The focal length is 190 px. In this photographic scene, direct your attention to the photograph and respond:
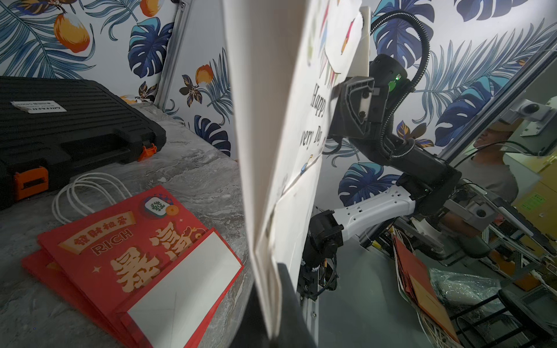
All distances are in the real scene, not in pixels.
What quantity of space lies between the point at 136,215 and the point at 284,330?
0.44m

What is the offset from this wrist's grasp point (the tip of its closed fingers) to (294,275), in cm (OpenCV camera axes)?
(1.7, 3.7, 6.9)

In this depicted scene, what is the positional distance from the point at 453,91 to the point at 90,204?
3.208ft

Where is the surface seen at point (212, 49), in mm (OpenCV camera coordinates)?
(-237, -415, 749)

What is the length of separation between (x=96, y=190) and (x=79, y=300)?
203 millimetres

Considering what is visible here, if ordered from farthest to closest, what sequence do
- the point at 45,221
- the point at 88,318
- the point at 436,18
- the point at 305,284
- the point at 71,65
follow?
1. the point at 436,18
2. the point at 71,65
3. the point at 305,284
4. the point at 45,221
5. the point at 88,318

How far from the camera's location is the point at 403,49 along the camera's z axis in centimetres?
60.0

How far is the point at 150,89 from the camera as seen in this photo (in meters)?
0.82

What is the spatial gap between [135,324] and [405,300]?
765mm

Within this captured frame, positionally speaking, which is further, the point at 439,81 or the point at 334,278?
the point at 439,81

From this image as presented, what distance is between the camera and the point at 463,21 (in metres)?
0.55

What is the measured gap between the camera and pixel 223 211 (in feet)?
1.78

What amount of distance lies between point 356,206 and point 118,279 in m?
0.51

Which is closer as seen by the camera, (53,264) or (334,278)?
(53,264)

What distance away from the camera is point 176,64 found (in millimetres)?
807

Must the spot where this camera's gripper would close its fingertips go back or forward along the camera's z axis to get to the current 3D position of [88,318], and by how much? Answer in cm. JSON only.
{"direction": "forward", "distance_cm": 16.8}

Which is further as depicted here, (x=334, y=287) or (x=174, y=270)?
(x=334, y=287)

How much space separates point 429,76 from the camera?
1.983 feet

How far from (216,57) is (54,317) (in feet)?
2.51

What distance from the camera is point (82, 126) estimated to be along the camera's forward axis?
41.3 cm

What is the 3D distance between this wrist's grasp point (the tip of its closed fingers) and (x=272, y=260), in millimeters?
25

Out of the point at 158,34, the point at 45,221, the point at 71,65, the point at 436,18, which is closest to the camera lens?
the point at 45,221

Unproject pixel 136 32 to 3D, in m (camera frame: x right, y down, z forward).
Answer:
(-0.444, -0.399, 0.627)

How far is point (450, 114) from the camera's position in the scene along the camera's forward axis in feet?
2.04

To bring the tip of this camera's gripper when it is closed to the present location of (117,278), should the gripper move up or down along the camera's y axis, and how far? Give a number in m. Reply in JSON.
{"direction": "down", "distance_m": 0.116}

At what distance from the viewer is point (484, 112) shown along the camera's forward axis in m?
0.59

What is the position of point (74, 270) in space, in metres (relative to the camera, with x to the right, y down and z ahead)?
(-0.292, 0.146, 0.285)
